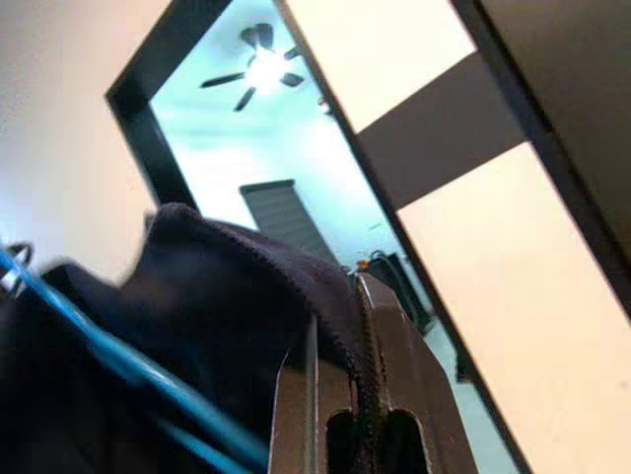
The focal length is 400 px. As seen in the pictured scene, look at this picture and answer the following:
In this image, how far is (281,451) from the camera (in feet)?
0.210

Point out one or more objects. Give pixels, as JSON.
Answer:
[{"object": "blue hanger wire", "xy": [107, 345]}]

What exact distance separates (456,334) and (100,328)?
88.4cm

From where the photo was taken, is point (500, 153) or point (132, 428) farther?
point (500, 153)

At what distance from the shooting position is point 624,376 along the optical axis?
73.1 centimetres

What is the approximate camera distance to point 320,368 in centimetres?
6.9

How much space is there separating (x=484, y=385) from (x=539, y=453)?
0.160 metres

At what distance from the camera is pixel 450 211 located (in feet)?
2.871

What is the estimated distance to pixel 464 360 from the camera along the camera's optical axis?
34.79 inches

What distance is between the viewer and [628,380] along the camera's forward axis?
729 millimetres

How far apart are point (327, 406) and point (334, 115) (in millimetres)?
1008

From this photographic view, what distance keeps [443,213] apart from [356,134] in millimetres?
290

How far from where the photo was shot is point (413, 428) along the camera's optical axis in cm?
6.3

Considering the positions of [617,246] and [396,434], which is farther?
[617,246]

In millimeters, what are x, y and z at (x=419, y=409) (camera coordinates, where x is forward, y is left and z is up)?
(64, -17, -29)

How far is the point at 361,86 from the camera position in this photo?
0.967 metres

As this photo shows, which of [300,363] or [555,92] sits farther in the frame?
[555,92]

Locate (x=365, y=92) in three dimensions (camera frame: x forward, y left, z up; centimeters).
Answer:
(96.4, -12.2, 33.5)
